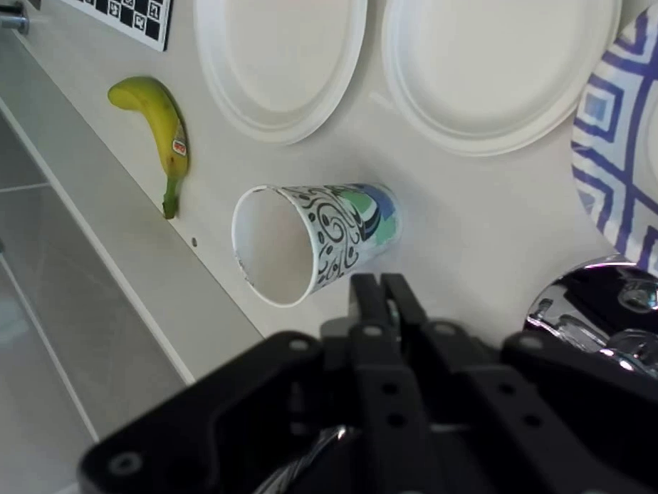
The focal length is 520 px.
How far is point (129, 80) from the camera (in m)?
0.633
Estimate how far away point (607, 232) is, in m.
0.273
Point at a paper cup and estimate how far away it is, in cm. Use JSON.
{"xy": [345, 229], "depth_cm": 35.7}
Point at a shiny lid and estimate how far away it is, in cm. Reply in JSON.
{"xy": [626, 321], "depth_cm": 29.7}
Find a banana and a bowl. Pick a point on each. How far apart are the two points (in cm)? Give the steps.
Banana: at (157, 127), depth ≈ 59.9 cm
Bowl: at (604, 175), depth ≈ 27.5 cm
Gap across the image ≈ 33.0 cm
Depth gap = 59.9 - 27.5 = 32.4 cm
Straight-line distance = √(gap across the image² + depth gap²) = √(33.0² + 32.4²) = 46.2 cm
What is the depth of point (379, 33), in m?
0.387
